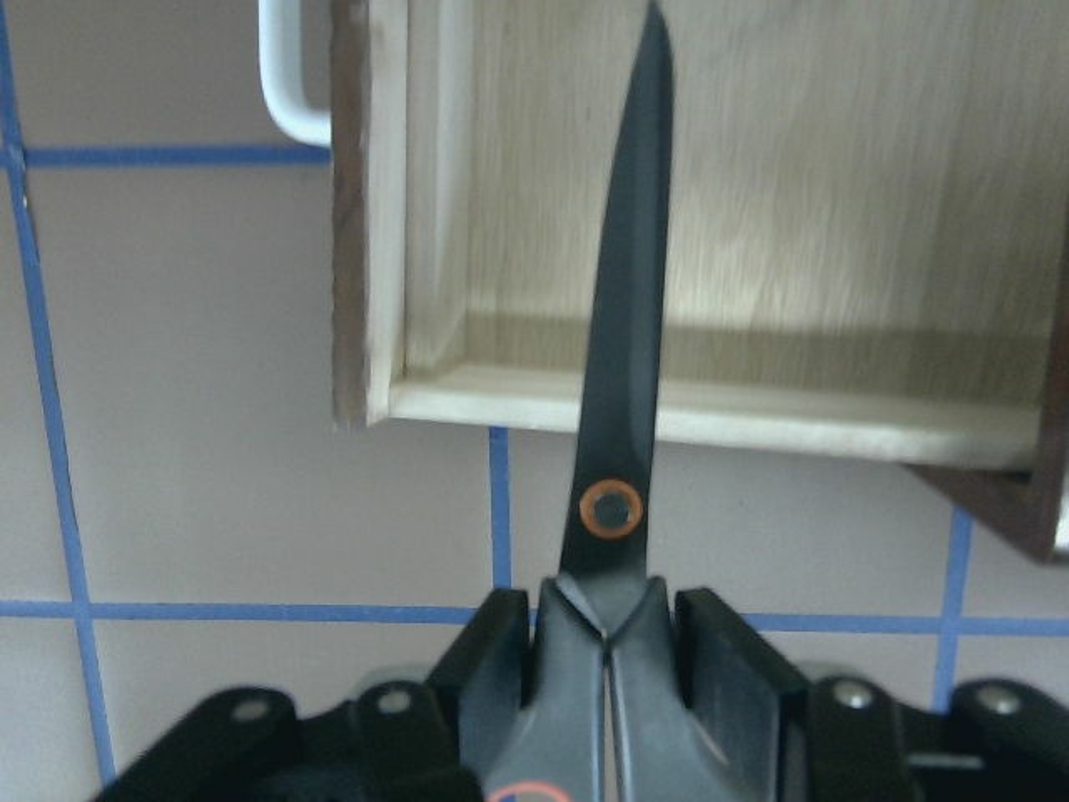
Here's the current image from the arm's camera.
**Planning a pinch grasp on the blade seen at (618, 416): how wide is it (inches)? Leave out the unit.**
0.5

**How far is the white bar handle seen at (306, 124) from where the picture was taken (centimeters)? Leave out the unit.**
23.7

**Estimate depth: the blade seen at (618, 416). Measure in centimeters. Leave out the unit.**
13.7

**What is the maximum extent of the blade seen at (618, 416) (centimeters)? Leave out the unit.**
10.4

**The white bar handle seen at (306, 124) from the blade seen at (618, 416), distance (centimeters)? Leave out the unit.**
15.8

